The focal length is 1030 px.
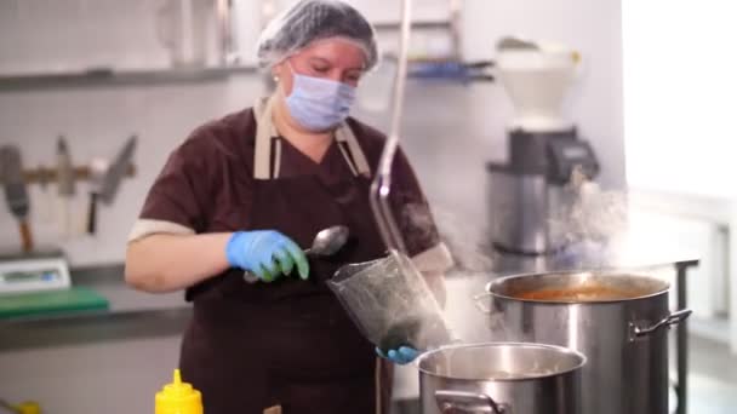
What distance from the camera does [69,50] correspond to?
2.93 meters

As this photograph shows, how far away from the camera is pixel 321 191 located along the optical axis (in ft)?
6.12

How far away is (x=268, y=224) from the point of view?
1.82 meters

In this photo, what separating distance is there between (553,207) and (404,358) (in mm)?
1468

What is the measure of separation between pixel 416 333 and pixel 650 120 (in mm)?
2059

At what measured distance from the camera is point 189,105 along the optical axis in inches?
118

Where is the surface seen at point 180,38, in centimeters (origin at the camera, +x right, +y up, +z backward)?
(-54, 49, -295)

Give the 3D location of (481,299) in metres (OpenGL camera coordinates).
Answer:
(0.16, -0.13, -1.42)

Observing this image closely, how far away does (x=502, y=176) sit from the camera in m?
2.93

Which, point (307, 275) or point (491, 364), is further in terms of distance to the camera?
point (307, 275)

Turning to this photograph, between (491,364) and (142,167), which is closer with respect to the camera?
(491,364)

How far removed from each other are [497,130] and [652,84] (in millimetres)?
510

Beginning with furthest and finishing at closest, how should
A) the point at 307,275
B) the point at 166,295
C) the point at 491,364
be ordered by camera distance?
the point at 166,295
the point at 307,275
the point at 491,364

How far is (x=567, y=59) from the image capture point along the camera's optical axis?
2.79m

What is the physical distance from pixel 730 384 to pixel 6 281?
6.93ft

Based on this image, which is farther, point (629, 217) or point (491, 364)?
point (629, 217)

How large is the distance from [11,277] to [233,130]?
3.87 ft

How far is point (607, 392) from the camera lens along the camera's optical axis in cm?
122

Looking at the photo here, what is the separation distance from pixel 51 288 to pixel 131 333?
27 centimetres

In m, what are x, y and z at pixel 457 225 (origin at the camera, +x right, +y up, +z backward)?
(0.27, -0.06, -3.07)

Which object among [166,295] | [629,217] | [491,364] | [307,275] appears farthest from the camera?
[629,217]

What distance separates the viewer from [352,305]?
133 centimetres

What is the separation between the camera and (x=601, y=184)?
3027 mm
